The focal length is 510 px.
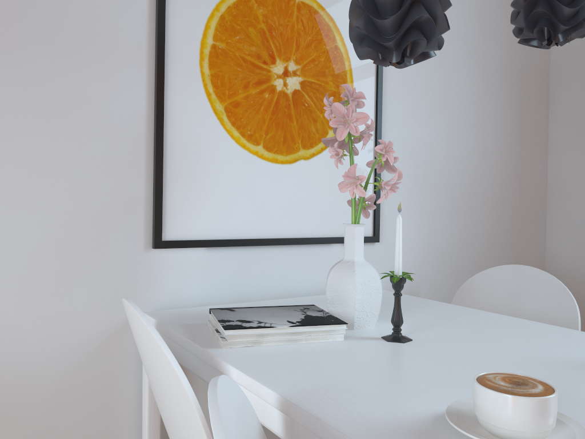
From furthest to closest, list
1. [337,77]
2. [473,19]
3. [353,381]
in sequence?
[473,19]
[337,77]
[353,381]

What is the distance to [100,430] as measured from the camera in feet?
4.22

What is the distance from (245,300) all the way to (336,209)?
429 millimetres

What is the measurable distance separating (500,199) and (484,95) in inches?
17.2

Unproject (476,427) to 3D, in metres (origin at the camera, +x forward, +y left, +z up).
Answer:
(0.63, -0.25, -0.27)

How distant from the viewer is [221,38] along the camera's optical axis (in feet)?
4.69

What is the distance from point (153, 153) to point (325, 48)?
672 mm

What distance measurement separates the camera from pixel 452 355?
96 cm

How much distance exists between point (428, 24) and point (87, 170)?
0.86m

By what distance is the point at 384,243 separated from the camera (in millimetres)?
1791

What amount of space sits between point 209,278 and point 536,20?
3.36ft

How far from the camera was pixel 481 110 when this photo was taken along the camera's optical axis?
2.06 metres

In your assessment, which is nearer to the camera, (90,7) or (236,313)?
(236,313)

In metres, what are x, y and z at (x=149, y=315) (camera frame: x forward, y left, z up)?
(1.27, 0.32, -0.25)

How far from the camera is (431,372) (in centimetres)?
86

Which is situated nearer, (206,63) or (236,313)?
(236,313)

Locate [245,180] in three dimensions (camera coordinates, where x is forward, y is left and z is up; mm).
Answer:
(1480, 93, 96)

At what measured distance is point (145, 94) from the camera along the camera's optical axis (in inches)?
52.3

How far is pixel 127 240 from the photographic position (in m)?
1.31

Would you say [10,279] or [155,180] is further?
[155,180]

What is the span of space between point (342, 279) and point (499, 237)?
125cm

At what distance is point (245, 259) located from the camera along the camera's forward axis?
1498mm

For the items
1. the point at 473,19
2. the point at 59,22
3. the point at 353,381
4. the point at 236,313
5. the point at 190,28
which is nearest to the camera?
the point at 353,381
